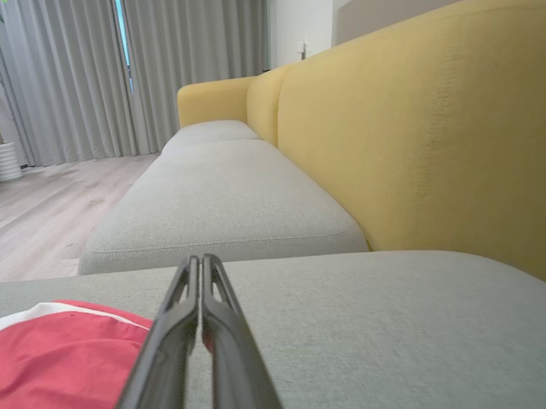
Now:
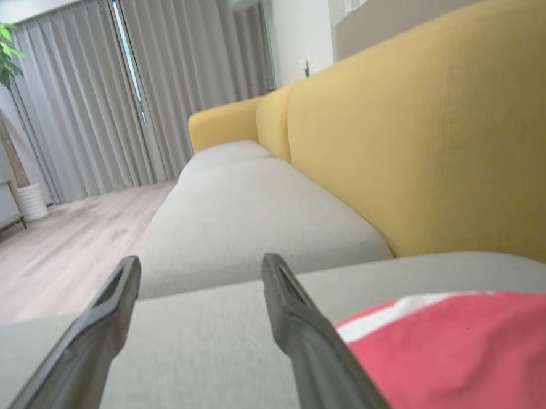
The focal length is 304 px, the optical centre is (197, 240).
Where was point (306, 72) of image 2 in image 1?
[302, 56]
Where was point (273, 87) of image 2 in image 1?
[267, 68]
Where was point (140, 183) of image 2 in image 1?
[121, 154]
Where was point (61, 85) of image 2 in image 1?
[44, 39]
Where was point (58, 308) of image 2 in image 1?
[23, 274]
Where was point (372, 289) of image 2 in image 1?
[348, 280]
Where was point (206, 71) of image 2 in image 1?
[201, 42]
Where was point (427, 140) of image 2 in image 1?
[420, 132]
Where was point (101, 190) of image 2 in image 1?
[81, 157]
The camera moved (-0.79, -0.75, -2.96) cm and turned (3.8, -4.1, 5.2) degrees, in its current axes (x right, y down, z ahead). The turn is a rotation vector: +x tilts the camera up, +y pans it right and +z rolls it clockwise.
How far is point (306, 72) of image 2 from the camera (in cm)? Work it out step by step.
In image 1: (302, 56)
Lens distortion: small
Without the rotation = (302, 56) rotated by (-3.8, 4.1, -5.2) degrees = (306, 69)
Disparity in y = 69 − 72 = -3 px, too small to triangulate
Depth by eye ≈ 200.6 cm
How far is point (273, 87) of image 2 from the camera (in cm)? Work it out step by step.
In image 1: (267, 68)
Lens distortion: small
Without the rotation = (267, 68) rotated by (-3.8, 4.1, -5.2) degrees = (273, 85)
Disparity in y = 85 − 87 = -2 px, too small to triangulate
Depth by eye ≈ 325.7 cm
